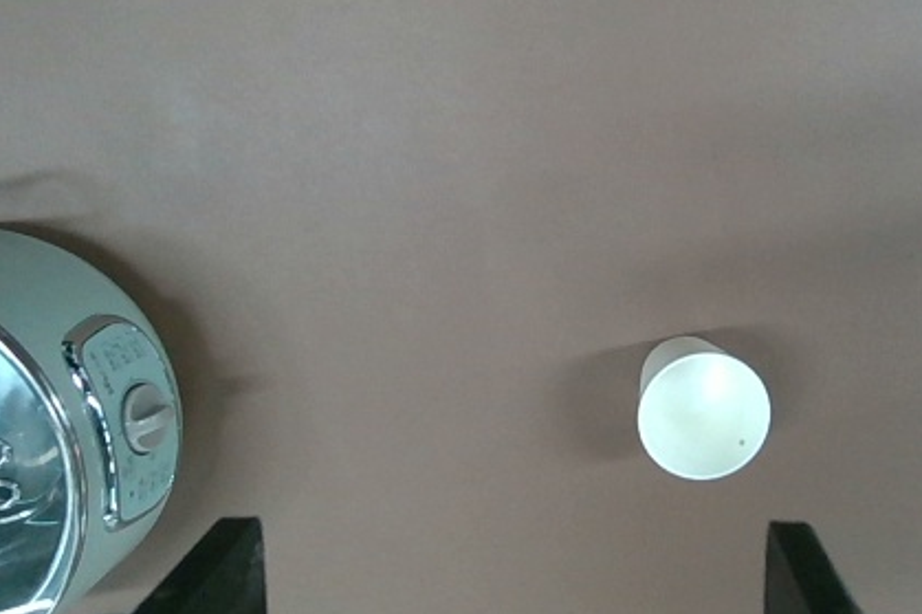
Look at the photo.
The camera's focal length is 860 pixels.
How far to go forward till I'm level with the white cup at column 705, row 406? Answer in centimetres.
32.8
distance left right from fingers to the white cup at column 705, row 406? Answer in centimetres. Count right as positive.
+8.9
